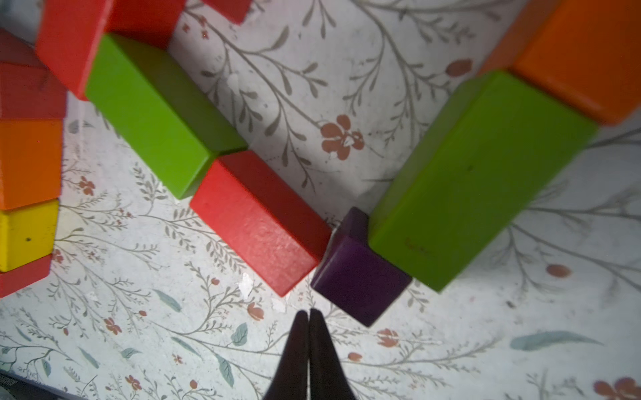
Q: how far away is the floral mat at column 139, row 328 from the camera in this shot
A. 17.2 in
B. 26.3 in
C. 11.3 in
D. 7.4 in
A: D.
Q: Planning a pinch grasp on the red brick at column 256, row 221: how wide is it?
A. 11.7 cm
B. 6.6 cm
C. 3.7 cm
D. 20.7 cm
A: C.
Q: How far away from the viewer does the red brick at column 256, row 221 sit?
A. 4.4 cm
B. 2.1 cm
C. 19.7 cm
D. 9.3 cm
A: D.
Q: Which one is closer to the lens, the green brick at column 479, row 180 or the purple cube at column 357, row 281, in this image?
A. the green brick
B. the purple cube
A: A.
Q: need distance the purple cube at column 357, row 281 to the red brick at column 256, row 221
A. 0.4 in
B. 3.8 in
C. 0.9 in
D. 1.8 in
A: D.
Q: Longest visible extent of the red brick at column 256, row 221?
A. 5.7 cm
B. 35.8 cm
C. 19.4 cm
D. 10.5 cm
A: A.
